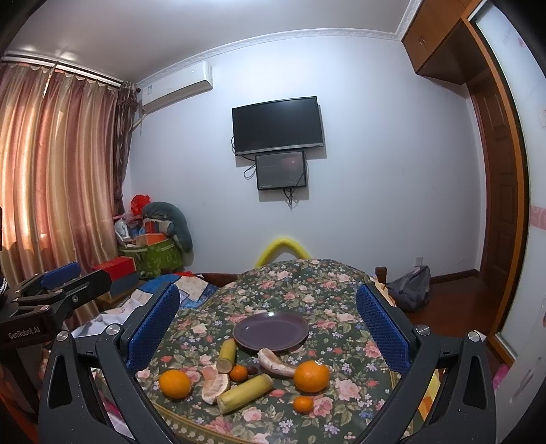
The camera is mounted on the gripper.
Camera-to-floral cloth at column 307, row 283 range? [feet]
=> 2.6 feet.
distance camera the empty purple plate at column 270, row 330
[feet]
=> 1.7 feet.
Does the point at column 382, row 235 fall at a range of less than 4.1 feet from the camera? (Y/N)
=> N.
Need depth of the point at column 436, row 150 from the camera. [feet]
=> 4.4 feet.
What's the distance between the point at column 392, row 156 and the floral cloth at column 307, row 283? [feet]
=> 4.5 feet.
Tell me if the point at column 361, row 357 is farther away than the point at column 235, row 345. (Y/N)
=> N.
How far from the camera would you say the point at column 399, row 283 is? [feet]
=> 4.5 feet.
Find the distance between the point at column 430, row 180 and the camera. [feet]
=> 4.6 feet.
